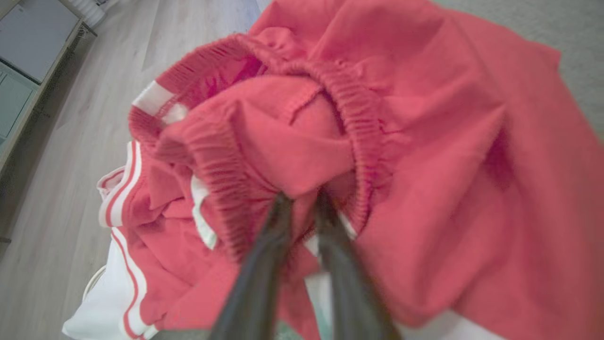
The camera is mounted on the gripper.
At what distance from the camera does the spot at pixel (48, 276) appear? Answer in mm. 847 mm
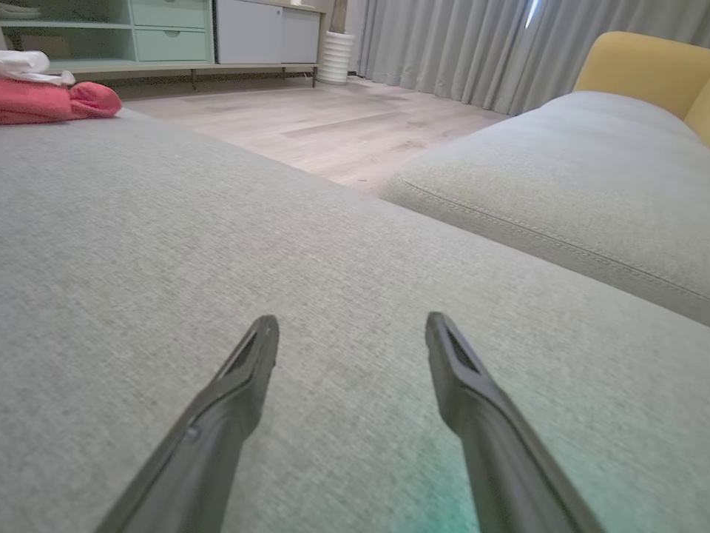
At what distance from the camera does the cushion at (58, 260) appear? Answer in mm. 148 mm
